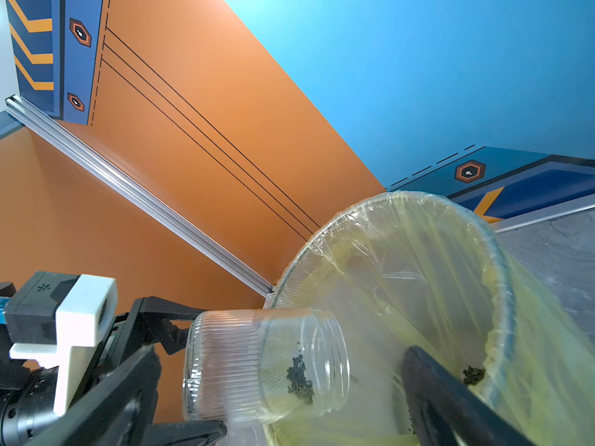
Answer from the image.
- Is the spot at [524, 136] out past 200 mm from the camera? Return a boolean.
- true
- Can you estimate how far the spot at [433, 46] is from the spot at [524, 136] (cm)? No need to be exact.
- 20 cm
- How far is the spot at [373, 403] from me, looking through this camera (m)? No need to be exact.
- 0.35 m
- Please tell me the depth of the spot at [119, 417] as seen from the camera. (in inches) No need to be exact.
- 3 in
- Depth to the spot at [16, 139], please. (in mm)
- 614 mm
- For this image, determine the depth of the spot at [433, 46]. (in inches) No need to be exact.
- 14 in
